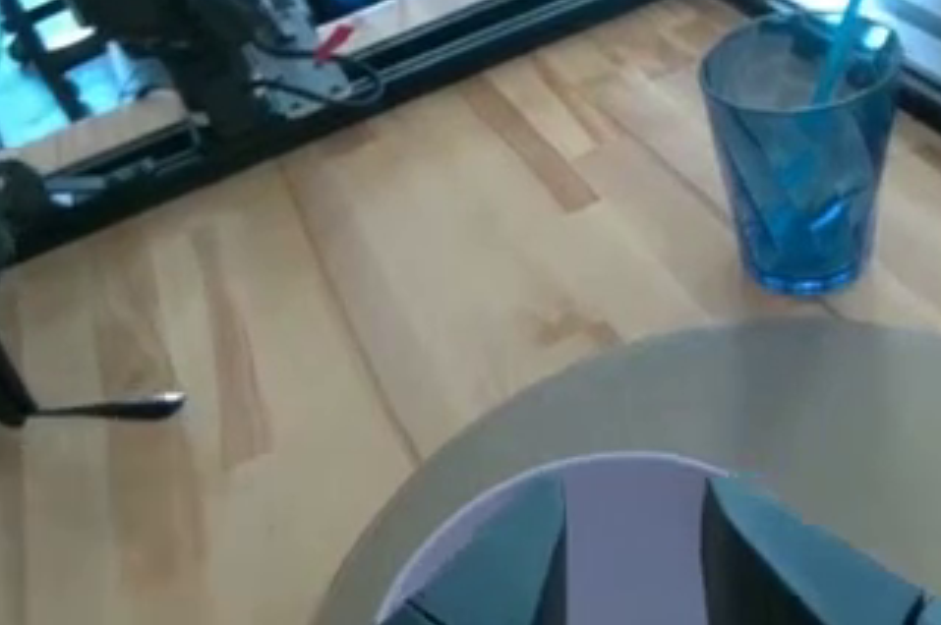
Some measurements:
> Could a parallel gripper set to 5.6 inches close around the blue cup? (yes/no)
yes
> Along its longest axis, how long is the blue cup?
5.2 inches
